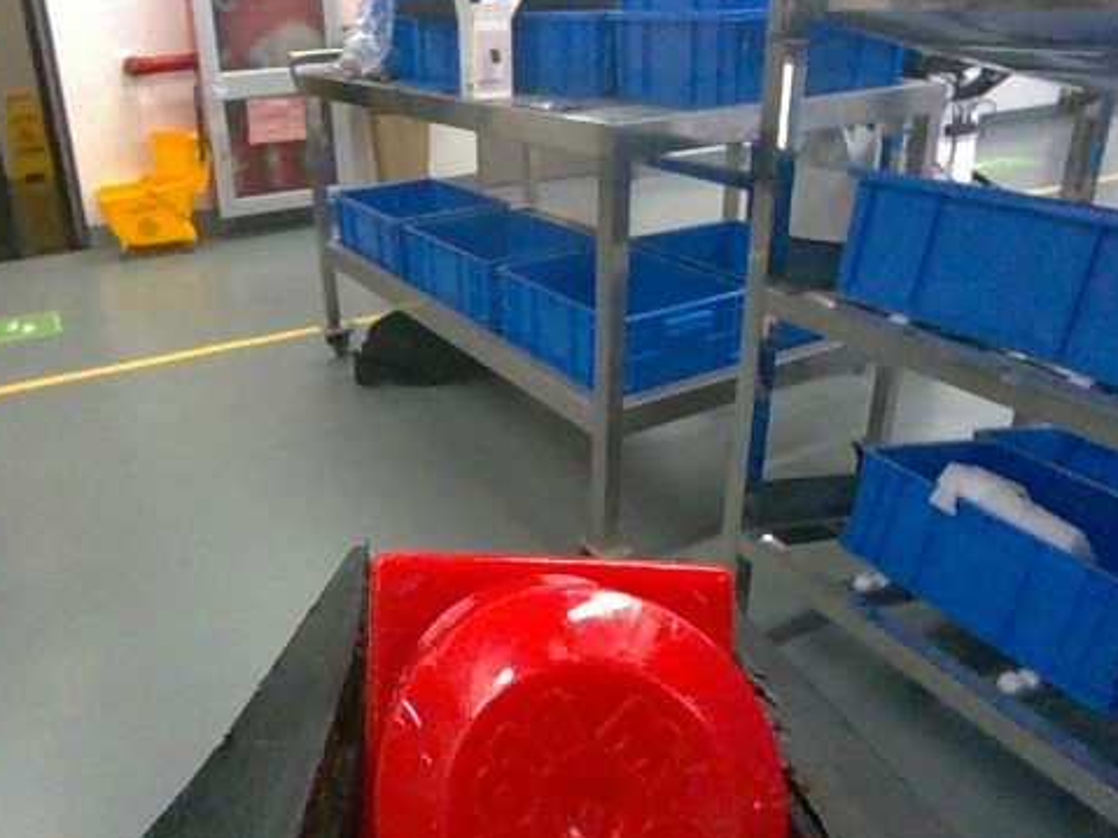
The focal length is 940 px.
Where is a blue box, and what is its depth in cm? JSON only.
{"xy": [1079, 622], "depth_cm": 113.5}
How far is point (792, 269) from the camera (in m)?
1.40
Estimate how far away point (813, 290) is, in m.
1.34
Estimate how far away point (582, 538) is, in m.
1.85
